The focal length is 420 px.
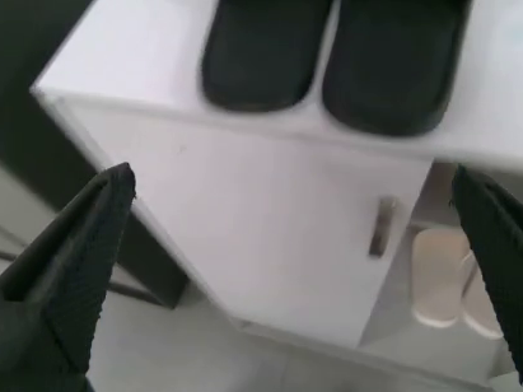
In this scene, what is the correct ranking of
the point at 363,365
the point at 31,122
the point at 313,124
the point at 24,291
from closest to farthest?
the point at 24,291 < the point at 313,124 < the point at 31,122 < the point at 363,365

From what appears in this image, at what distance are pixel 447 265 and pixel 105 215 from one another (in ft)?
2.153

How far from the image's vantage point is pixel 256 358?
39.96 inches

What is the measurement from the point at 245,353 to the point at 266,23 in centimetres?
87.7

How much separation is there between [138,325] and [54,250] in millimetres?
1097

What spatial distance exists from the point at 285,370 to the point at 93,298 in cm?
97.8

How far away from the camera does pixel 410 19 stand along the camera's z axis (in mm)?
296

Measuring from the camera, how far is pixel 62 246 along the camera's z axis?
0.318ft

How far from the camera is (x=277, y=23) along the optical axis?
0.324 meters

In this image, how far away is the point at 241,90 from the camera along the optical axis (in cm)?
30.3

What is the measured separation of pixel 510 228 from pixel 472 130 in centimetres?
21.5

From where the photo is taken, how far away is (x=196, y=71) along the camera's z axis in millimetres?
328

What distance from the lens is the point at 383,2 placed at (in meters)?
0.304

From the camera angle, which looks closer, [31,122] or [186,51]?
[186,51]

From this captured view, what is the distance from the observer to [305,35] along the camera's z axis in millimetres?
319

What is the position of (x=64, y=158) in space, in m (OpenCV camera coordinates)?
(-0.277, -0.053, 0.582)

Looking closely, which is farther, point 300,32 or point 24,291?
point 300,32

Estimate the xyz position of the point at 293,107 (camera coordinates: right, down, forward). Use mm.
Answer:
(23, -63, 297)

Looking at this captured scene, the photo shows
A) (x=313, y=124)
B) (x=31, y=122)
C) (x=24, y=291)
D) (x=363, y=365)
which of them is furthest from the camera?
(x=363, y=365)

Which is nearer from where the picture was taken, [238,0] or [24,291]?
[24,291]

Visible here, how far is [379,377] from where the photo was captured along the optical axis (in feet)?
3.096

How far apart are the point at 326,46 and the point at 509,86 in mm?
140

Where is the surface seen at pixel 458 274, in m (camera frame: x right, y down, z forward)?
(0.313, 0.124, 0.649)
